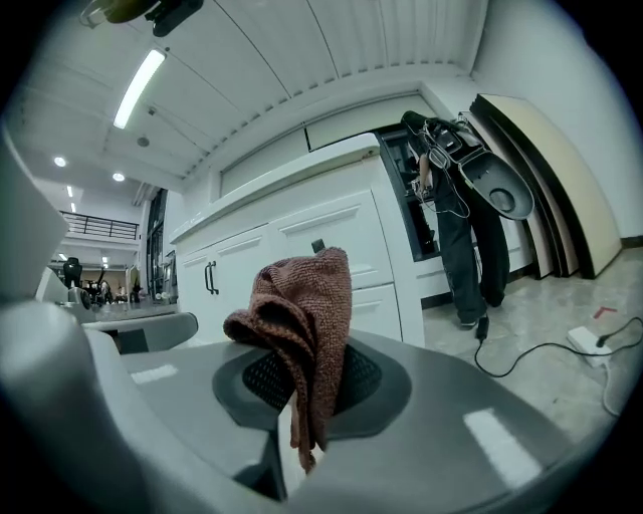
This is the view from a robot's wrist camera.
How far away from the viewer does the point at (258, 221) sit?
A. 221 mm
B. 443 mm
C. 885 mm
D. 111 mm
B
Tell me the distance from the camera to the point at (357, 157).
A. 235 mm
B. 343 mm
B
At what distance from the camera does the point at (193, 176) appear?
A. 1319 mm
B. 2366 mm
B
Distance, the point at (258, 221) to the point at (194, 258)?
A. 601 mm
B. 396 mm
B
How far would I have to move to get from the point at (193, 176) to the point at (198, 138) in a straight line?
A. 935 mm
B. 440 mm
A
